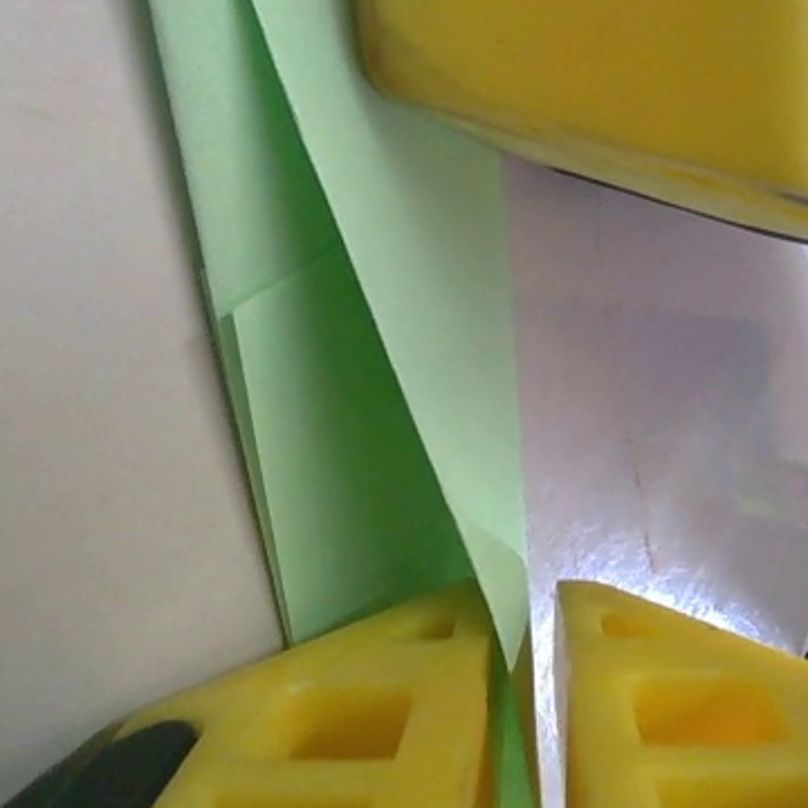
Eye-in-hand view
Input: To get the tool pointing straight at the green paper at (393, 322), which way do I go and by how much?
Output: left: 0.012 m, then up: 0.035 m
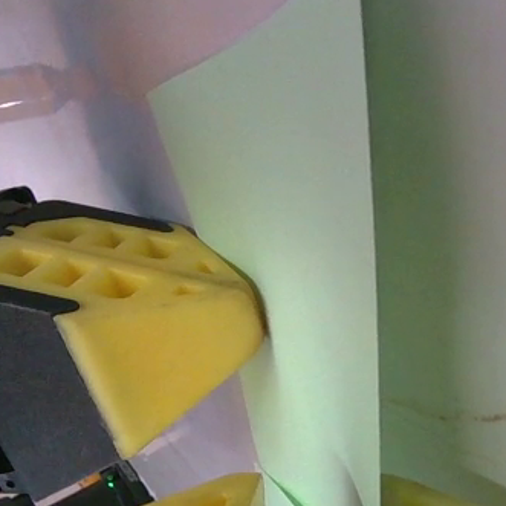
Input: To get the tool pointing straight at the paper at (309, 271), which way do I go and by how much?
Output: left: 0.001 m, then up: 0.028 m
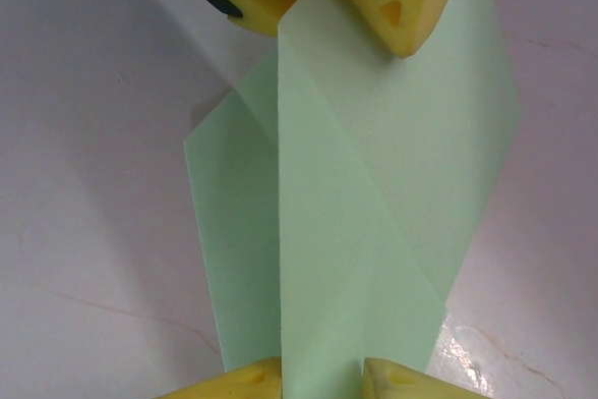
Input: To get the tool pointing straight at the paper at (356, 193), which way do I go and by how much?
Output: right: 0.007 m, then up: 0.036 m
